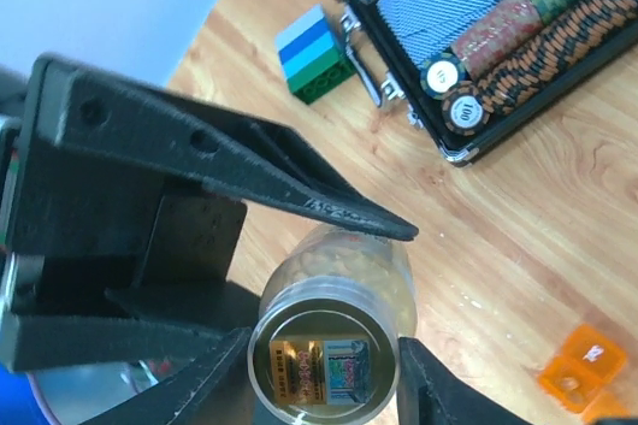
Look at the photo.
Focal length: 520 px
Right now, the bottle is 2 centimetres from the gripper tips.
